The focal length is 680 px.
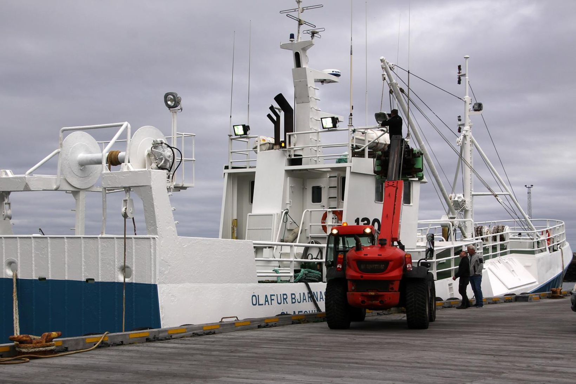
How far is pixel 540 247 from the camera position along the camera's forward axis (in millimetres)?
25219

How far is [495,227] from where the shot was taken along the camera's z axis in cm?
2712

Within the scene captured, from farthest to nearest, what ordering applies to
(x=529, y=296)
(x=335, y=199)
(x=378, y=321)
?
(x=529, y=296), (x=335, y=199), (x=378, y=321)

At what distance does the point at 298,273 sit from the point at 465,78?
598 inches

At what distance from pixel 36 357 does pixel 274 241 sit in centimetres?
800

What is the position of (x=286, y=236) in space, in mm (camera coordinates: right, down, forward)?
(-48, 1101, 16828)

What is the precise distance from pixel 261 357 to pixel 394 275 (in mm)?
3758

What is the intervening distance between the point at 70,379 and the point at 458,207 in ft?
69.8

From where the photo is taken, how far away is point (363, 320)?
13984 mm

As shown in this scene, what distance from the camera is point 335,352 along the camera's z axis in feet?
29.5

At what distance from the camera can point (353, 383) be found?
6.62 metres

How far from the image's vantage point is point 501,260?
23.7 metres

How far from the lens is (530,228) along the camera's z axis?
26.8m

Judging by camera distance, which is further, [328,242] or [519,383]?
[328,242]

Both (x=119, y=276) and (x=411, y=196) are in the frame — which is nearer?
(x=119, y=276)

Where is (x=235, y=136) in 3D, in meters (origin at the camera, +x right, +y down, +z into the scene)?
(-1.43, -1.53, 18.52)

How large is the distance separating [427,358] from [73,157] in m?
8.78

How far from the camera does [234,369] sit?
25.1ft

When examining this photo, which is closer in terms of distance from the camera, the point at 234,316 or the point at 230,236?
the point at 234,316

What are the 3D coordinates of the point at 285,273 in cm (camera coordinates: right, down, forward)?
(-5, 186, 1553)

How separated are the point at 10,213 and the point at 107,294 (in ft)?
11.9

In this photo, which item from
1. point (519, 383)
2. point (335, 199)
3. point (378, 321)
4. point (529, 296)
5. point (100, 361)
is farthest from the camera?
point (529, 296)

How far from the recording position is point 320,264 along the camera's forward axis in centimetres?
1600
